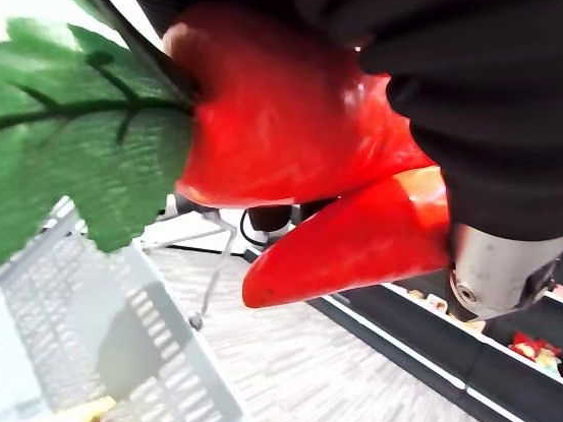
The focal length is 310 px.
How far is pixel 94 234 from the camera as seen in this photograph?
0.254 ft

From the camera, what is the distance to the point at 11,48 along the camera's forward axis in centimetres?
6.1

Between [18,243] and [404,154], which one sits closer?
[18,243]

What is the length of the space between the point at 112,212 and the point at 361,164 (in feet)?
0.241

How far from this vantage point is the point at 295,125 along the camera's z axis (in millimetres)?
82

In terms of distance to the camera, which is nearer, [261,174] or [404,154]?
[261,174]

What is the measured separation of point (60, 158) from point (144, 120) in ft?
0.060

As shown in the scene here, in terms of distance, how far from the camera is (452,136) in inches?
2.53

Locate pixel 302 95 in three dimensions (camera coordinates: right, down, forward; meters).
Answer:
(0.006, -0.030, 0.081)

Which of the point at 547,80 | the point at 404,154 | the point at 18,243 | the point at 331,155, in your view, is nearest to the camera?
the point at 547,80

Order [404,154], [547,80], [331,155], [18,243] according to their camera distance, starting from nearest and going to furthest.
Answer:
[547,80] → [18,243] → [331,155] → [404,154]

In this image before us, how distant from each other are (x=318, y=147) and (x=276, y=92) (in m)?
0.019

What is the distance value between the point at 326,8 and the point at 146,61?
0.039 metres

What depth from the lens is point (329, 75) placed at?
8.3cm

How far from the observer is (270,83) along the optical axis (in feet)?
0.253

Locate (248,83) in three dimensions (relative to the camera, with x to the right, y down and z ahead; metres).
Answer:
(-0.008, -0.031, 0.076)

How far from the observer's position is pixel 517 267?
8.7 centimetres

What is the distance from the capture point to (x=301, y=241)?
0.370 ft

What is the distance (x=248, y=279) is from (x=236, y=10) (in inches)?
3.42

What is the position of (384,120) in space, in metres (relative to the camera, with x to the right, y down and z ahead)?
(0.033, -0.029, 0.098)

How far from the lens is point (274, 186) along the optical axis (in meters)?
0.090

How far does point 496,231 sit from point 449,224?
23 mm

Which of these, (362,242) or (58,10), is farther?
(362,242)
